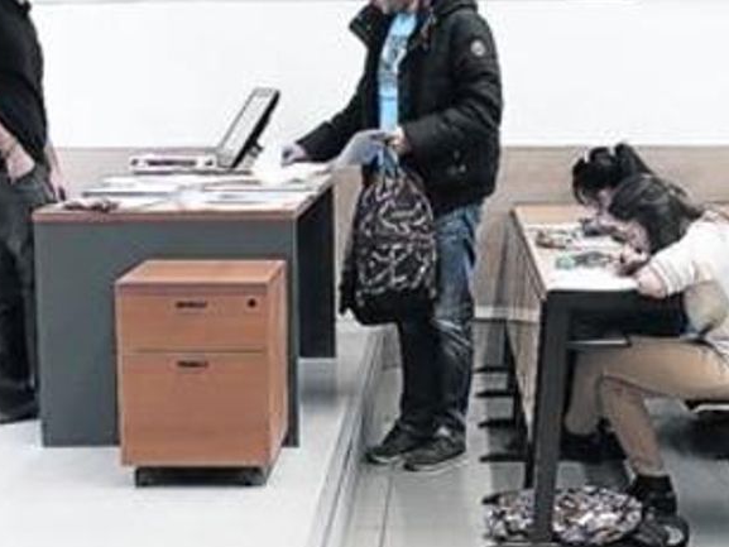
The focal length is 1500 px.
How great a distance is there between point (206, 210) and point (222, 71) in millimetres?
2099

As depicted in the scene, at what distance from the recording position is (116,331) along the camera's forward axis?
12.9 ft

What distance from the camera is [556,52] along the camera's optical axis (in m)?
6.16

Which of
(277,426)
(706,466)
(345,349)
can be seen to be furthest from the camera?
(345,349)

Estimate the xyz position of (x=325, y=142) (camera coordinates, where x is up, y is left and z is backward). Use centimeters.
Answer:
(46, 14, -523)

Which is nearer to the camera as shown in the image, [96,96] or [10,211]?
[10,211]

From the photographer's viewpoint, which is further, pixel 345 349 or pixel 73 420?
pixel 345 349

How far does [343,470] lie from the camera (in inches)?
167

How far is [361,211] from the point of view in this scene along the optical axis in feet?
14.4

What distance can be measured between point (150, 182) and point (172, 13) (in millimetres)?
1402

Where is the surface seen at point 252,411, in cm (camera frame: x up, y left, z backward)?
(-36, 29, -388)

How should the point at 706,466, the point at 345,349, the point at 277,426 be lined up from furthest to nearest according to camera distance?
the point at 345,349, the point at 706,466, the point at 277,426

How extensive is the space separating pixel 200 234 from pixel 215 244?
0.17 ft

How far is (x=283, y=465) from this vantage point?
412cm

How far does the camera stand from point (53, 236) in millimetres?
4237

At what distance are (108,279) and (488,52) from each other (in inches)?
51.0

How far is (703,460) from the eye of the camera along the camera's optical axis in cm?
492

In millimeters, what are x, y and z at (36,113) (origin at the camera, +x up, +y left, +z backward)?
(481, 984, -4498)

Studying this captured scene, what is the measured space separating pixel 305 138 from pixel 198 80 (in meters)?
1.09

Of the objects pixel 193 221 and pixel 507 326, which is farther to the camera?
pixel 507 326

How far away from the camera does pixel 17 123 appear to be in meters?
4.44

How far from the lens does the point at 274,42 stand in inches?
244

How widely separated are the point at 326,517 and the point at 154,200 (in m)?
1.19
